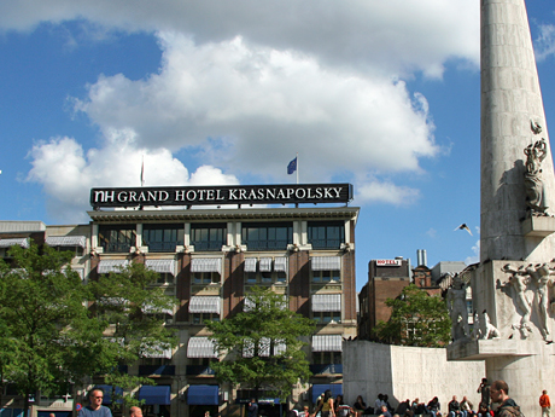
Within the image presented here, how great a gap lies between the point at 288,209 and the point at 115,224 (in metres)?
15.3

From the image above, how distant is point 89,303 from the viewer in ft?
189

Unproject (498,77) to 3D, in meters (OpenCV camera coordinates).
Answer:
(6.75, -3.98, 20.43)

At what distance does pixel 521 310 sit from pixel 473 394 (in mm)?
14059

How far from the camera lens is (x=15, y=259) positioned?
129ft

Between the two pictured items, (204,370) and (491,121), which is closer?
(491,121)

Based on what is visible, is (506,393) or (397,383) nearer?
(506,393)

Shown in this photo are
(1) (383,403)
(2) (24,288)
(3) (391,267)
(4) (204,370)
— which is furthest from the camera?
(3) (391,267)

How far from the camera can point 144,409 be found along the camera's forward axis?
54.4 meters

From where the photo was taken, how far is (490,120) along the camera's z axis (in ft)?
66.5

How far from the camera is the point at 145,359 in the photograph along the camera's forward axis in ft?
183

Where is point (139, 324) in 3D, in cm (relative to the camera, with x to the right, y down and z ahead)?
(-904, 767, 4625)

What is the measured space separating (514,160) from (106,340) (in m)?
25.6

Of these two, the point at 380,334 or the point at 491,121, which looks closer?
the point at 491,121

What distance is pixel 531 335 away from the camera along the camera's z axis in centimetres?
1836

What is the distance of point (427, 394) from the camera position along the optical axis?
98.9 ft

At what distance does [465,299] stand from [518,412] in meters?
12.7

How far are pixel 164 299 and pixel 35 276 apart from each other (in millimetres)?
12739

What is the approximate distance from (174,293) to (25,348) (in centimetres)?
2762

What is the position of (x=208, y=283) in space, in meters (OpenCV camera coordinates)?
(-5.78, 6.34, 58.67)

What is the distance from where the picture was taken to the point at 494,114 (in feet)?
66.4

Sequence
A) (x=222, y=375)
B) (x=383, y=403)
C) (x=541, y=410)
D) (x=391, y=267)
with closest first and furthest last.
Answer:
1. (x=541, y=410)
2. (x=383, y=403)
3. (x=222, y=375)
4. (x=391, y=267)

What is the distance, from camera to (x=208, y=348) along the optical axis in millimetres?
54891
